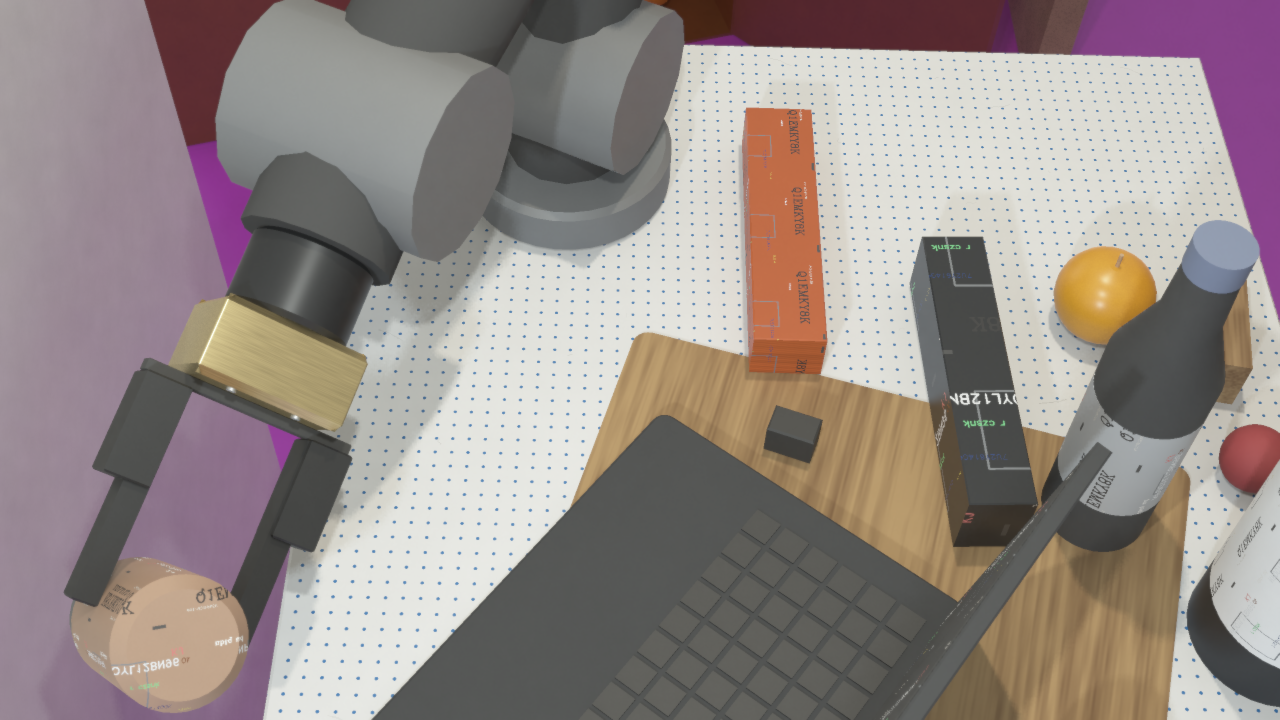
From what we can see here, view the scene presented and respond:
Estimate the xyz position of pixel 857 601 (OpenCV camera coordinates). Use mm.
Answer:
(118, 131, 843)

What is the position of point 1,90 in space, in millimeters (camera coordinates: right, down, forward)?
(-350, -148, 853)

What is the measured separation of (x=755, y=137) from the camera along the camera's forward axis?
1018 mm

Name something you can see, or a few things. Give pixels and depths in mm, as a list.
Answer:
- jar (163, 635): 683 mm
- ball (1249, 456): 882 mm

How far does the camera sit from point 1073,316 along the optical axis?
94.4 centimetres

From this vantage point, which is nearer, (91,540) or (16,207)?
(91,540)

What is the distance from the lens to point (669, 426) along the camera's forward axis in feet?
2.98

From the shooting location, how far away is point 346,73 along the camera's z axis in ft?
2.46

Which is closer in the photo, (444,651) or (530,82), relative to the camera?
(444,651)

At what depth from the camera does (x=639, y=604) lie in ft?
2.75

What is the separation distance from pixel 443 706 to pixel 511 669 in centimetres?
4.0

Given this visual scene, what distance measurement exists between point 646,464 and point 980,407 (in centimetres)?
19.2

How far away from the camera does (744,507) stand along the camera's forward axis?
0.88 meters

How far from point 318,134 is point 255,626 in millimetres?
239

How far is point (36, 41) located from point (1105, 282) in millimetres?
644

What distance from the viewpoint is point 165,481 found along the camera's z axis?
46.72 inches

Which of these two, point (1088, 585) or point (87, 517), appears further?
point (87, 517)

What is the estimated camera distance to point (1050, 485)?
2.887 ft
